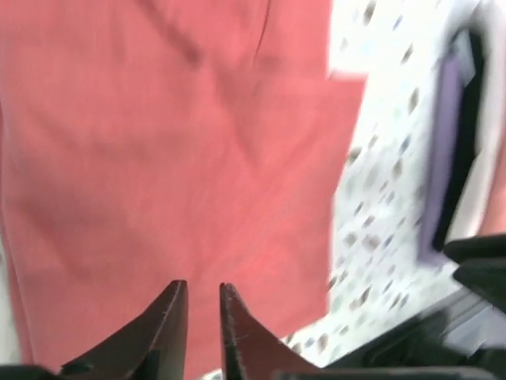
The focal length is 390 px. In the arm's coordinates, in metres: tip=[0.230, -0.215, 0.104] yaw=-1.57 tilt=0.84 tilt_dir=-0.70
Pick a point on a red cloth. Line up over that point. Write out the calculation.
Red cloth: pixel (168, 122)
Spot straight below the gripper: (109, 234)
Error right in the image: about 0.040 m
Error up in the image: about 0.064 m
Image right, in the arm's axes = (cos(yaw), sin(yaw)) = (cos(-1.57), sin(-1.57)) = (0.001, -1.000)
Image up, in the arm's axes = (-sin(yaw), cos(yaw)) = (1.000, 0.001)
Move = error right * image right + error up * image up = 0.040 * (0.001, -1.000) + 0.064 * (1.000, 0.001) = (0.064, -0.040) m
Goal = tip + move = (0.230, -0.215) + (0.064, -0.040) = (0.294, -0.255) m
Length of the move = sqrt(0.064^2 + (-0.040)^2) = 0.075 m
Lined up before the move (within 0.02 m)? 0.075 >= 0.02, so no
